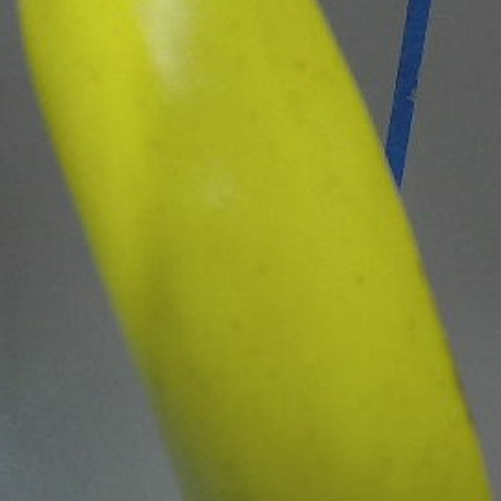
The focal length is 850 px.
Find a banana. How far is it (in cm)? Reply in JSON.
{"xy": [217, 141], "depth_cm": 9.4}
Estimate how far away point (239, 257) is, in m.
0.093
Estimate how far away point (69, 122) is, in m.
0.102
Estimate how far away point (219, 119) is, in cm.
9.4
